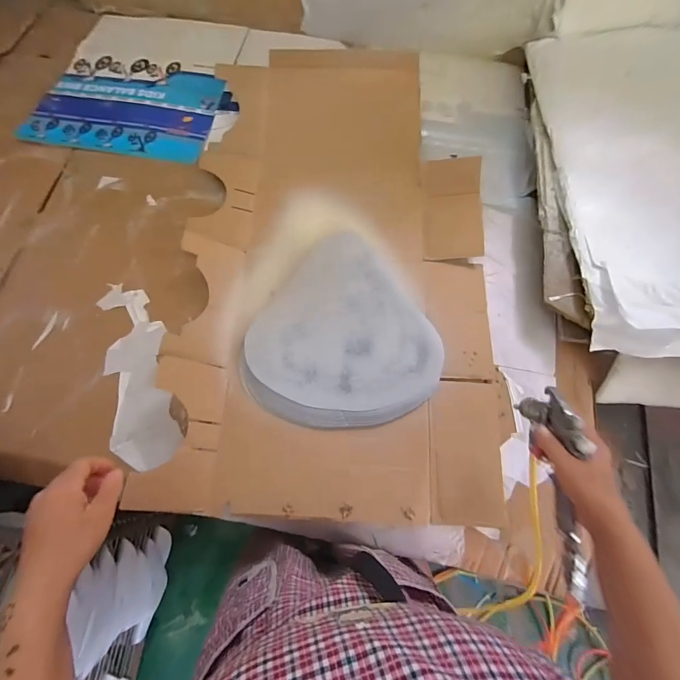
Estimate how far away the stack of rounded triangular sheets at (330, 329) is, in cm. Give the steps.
Opposite edges: (304, 255), (418, 407)
Actual size ≈ 34.5 cm
Size in the image = sqrt((418 - 304)^2 + (407 - 255)^2) = 190 px
Focal length ≈ 370 px
Distance = focal length * actual size / size in the image = 370 * 34.5 / 190 = 67.2 cm
